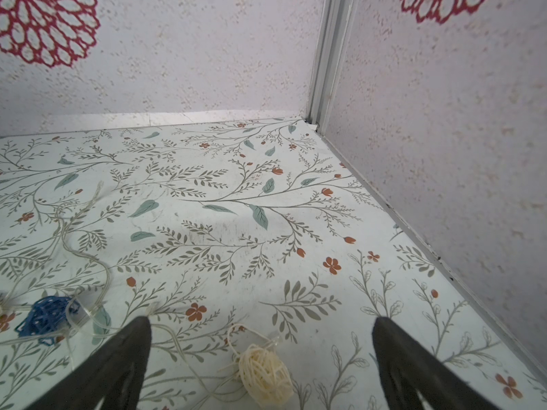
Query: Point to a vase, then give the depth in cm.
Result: The camera can't see the vase from here.
Query: Roughly how far is the spot at pixel (359, 347) from the spot at pixel (63, 202) in the actual scene? Reply in plain English.
Result: I get 32.9 centimetres.
Query: Verify: the blue ball has smaller depth from the camera than the spot at pixel (359, 40). True or false?
Result: true
